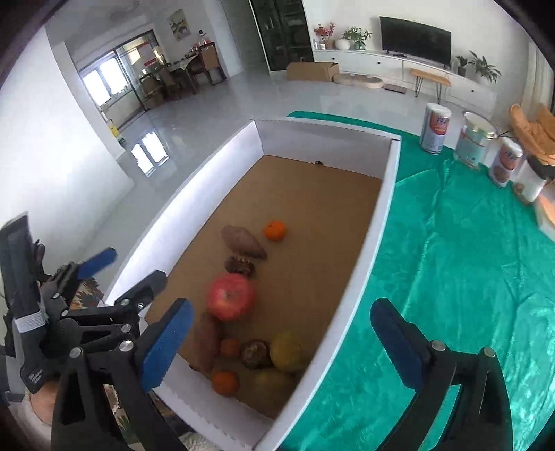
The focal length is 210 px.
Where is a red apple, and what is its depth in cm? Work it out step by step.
Location: (231, 296)
Edge pixels: (210, 285), (248, 308)
Apparent size = sqrt((248 - 210)^2 + (308 - 285)^2) = 44 px
Actual size: about 5.8 cm
Distance = focal length * actual size / apparent size = 210 * 5.8 / 44 = 27.7 cm
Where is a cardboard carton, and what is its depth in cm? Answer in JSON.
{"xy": [312, 71], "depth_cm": 202.5}
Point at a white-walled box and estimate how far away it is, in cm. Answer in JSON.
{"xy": [385, 194], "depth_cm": 23.8}
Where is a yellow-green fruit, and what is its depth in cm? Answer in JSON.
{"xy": [286, 350], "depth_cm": 22.0}
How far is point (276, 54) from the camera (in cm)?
229.6
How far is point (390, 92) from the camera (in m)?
1.737
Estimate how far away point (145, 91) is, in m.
3.109
